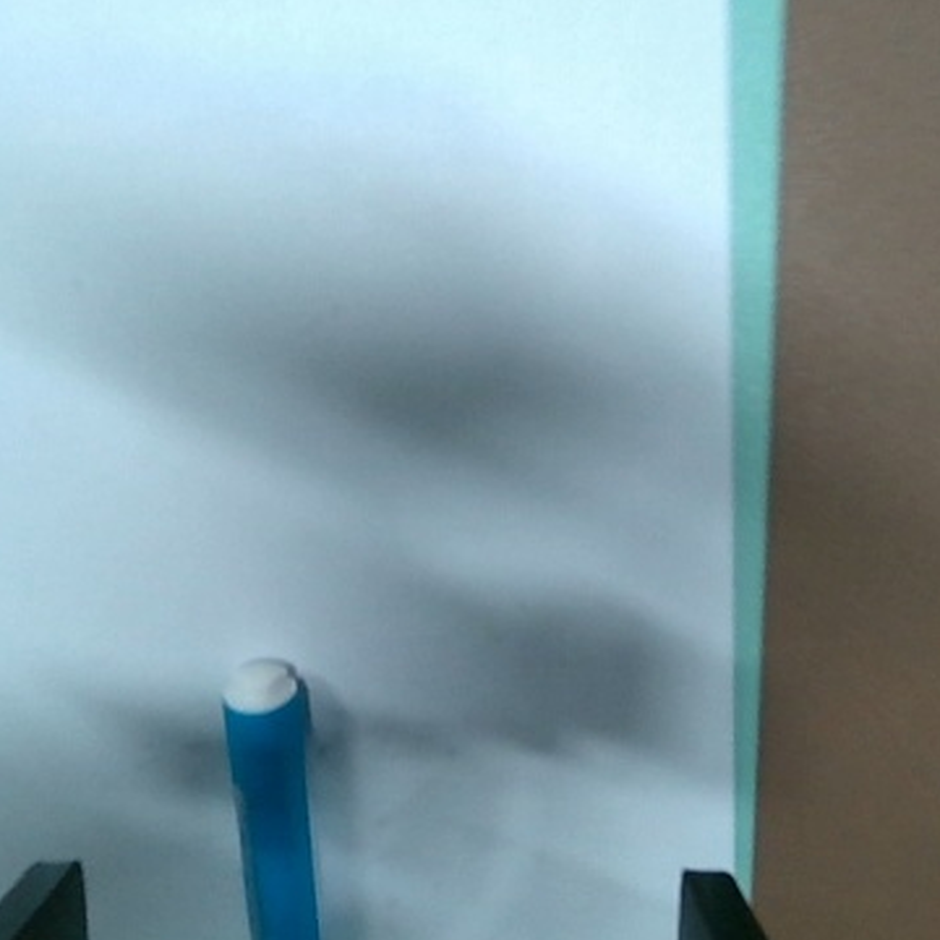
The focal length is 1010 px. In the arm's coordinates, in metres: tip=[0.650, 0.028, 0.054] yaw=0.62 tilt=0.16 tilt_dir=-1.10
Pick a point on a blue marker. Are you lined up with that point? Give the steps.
Blue marker: pixel (270, 719)
Where the gripper would land: (411, 731)
Error right in the picture ≈ -0.027 m
Error up in the picture ≈ 0.008 m
Picture right, in the arm's axes = (cos(yaw), sin(yaw)) = (cos(0.62), sin(0.62)) = (0.814, 0.581)
Picture up, in the arm's axes = (-sin(yaw), cos(yaw)) = (-0.581, 0.814)
Move = error right × picture right + error up × picture up = -0.027 × (0.814, 0.581) + 0.008 × (-0.581, 0.814) = (-0.027, -0.009) m
New position = tip + move = (0.650, 0.028) + (-0.027, -0.009) = (0.623, 0.019) m
Length of the move = √((-0.027)² + (-0.009)²) = 0.028 m
Lined up (within 0.02 m)? 0.028 ≥ 0.02, so no
